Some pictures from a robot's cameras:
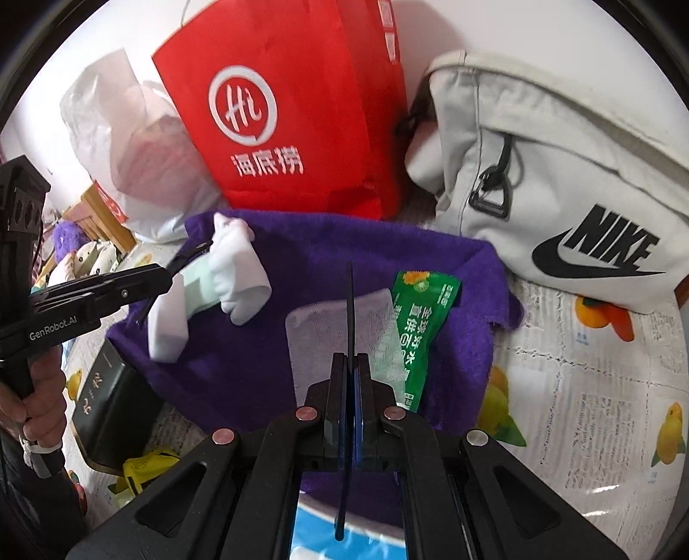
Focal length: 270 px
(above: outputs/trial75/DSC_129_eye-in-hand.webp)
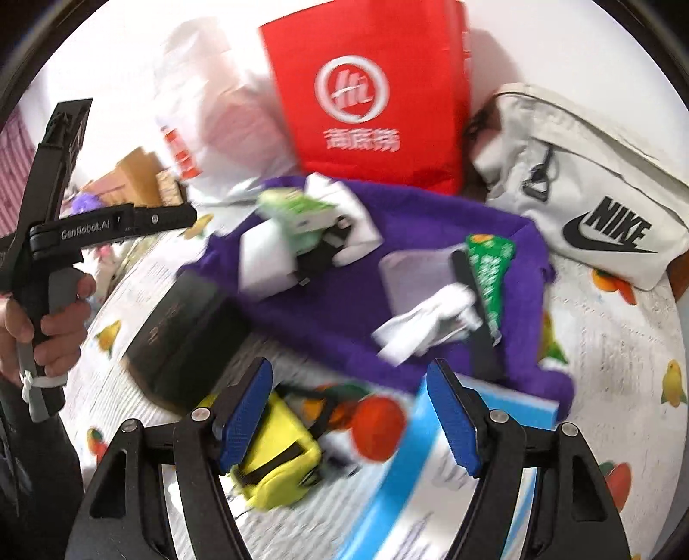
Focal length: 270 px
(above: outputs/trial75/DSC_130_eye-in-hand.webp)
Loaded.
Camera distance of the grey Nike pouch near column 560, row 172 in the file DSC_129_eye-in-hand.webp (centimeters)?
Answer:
12.2cm
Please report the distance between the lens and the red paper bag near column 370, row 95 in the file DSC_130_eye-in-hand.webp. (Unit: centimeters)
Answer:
22.6cm
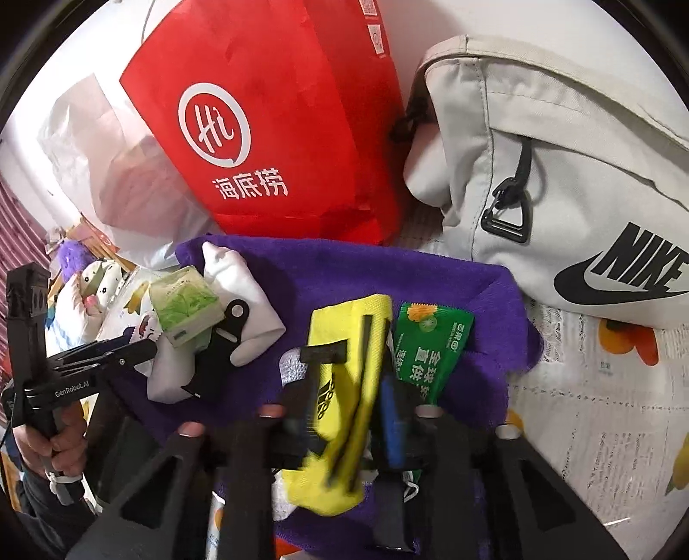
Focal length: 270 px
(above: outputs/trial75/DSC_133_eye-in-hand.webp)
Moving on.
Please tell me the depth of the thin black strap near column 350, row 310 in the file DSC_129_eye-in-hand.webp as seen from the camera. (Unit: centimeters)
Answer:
15.7cm
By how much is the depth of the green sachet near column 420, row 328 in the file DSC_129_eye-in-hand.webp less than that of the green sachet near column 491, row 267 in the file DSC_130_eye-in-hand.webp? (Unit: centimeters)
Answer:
4.6cm
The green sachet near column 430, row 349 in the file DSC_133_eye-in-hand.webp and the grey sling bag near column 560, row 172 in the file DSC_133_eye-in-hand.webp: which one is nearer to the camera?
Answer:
the grey sling bag
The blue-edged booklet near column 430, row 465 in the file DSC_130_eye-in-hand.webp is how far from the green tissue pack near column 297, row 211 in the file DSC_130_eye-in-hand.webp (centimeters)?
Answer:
21.9cm
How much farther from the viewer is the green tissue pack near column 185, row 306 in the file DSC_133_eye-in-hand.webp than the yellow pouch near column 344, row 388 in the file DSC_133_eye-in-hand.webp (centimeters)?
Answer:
6.9cm
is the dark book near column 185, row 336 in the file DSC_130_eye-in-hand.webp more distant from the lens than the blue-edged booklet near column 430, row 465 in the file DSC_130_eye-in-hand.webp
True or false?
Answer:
true
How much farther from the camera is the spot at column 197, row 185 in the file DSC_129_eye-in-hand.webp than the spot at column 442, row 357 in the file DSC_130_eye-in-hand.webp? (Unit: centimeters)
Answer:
10.5cm
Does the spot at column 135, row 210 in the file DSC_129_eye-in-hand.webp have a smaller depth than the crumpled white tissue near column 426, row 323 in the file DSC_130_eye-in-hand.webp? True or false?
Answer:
false
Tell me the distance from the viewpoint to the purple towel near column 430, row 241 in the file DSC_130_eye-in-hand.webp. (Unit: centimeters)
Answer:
27.5cm
